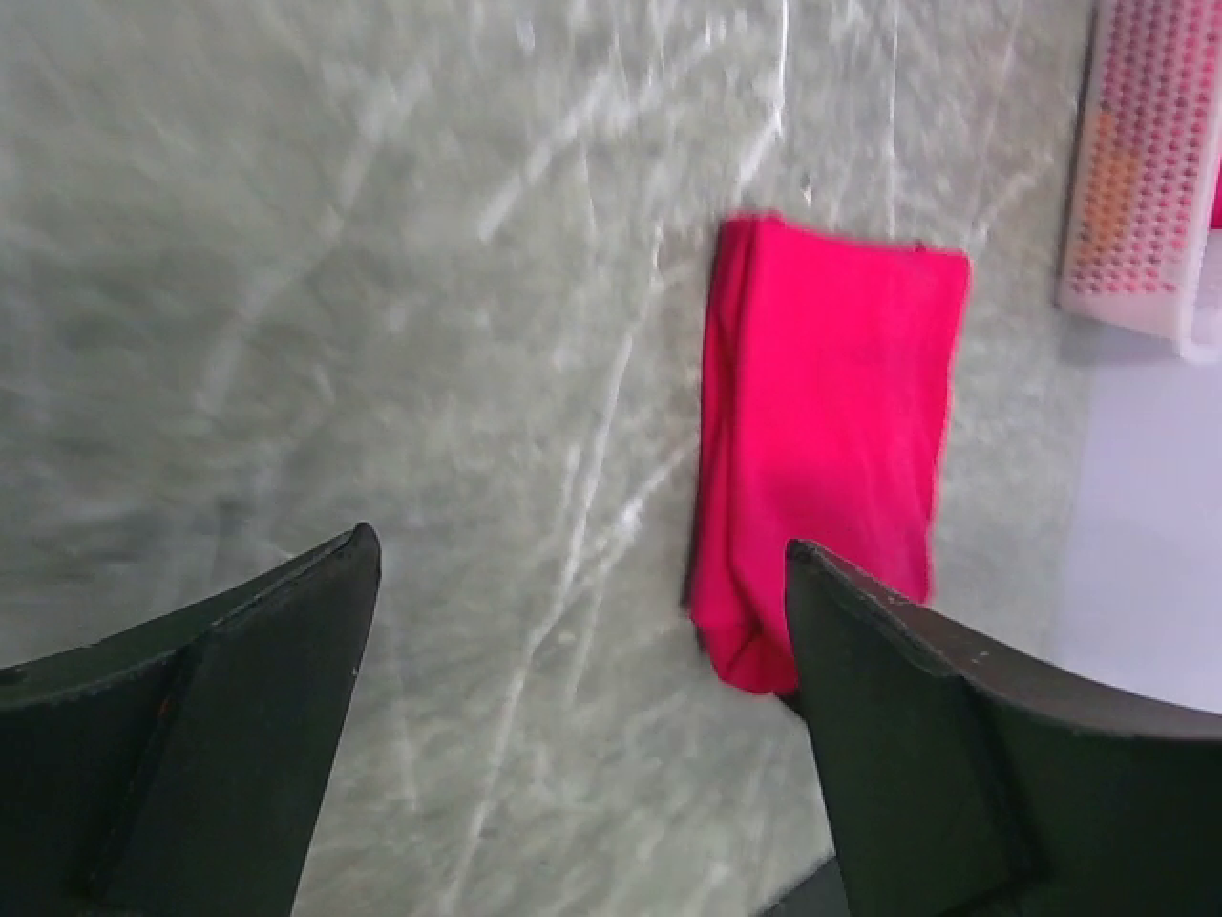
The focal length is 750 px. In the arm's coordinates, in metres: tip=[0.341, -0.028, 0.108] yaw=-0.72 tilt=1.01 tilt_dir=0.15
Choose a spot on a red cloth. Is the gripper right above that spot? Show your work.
Red cloth: pixel (829, 333)
Going straight down, the gripper lands at: (338, 477)
Offset right in the picture: about 0.232 m
Offset up in the picture: about 0.044 m
Picture right, in the arm's axes = (cos(yaw), sin(yaw)) = (cos(-0.72), sin(-0.72)) = (0.752, -0.659)
Picture up, in the arm's axes = (-sin(yaw), cos(yaw)) = (0.659, 0.752)
Move = offset right * picture right + offset up * picture up = 0.232 * (0.752, -0.659) + 0.044 * (0.659, 0.752) = (0.203, -0.120) m
Target = tip + move = (0.341, -0.028) + (0.203, -0.120) = (0.544, -0.148) m
Length of the move = sqrt(0.203^2 + (-0.120)^2) = 0.236 m
Lined up (within 0.02 m)? 0.236 >= 0.02, so no
